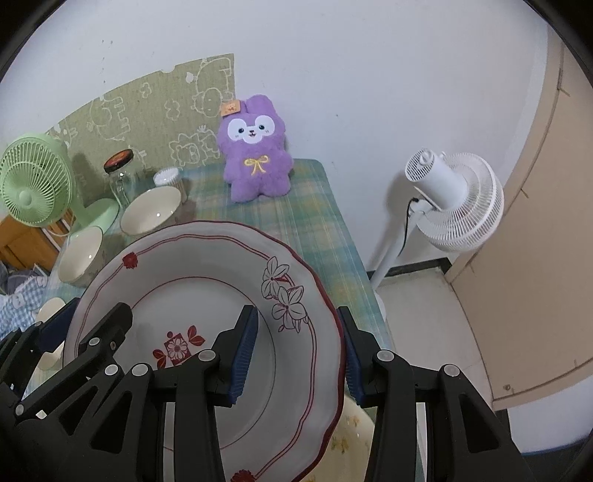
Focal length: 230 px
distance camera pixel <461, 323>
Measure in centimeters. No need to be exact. 97 cm.
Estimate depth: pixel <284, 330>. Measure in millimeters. 104 mm.
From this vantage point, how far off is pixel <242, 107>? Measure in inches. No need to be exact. 15 in.
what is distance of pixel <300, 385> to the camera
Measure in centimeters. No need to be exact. 8 cm.
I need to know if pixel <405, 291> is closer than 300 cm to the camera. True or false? True.
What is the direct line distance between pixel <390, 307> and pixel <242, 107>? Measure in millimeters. 1055 mm.
